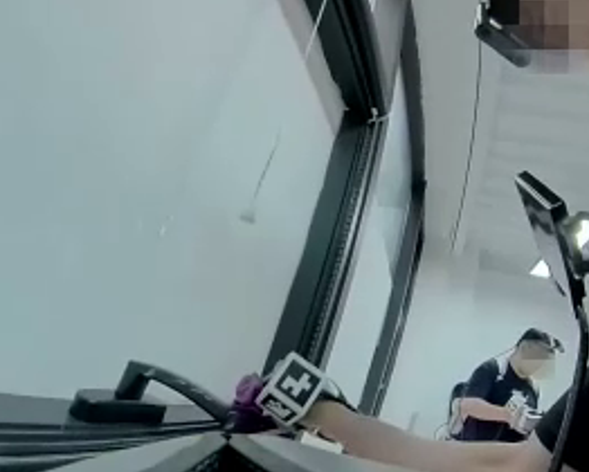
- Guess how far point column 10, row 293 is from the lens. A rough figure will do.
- I'd say 24 cm.
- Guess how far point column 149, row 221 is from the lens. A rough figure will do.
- I'd say 38 cm.
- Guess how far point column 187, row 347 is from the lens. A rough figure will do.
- I'd say 47 cm.
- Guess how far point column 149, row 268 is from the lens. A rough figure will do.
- I'd say 39 cm.
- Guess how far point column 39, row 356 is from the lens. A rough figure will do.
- I'd say 26 cm.
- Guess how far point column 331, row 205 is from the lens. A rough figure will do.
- I'd say 83 cm.
